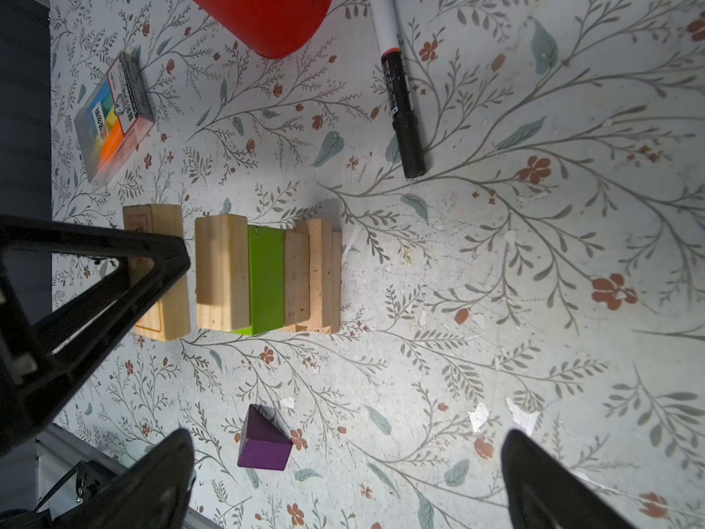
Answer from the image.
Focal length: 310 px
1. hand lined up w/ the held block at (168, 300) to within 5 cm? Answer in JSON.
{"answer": false}
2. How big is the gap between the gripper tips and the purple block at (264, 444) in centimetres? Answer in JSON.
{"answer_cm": 20.7}
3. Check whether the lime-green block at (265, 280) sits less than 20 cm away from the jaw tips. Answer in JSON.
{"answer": true}
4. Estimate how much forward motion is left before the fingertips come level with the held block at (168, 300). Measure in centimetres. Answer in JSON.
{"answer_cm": 6.2}
